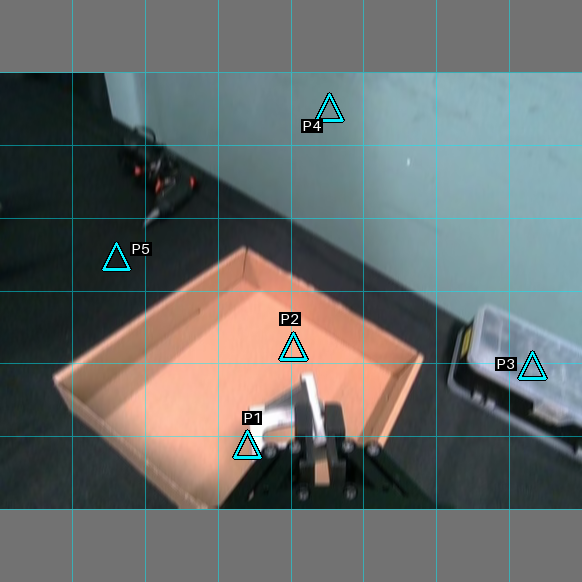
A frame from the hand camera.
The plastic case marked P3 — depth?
32 cm.
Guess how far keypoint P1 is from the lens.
Maybe 26 cm.
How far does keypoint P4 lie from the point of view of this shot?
66 cm or so.
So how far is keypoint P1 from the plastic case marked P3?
Approximately 26 cm.
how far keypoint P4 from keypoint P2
About 51 cm apart.
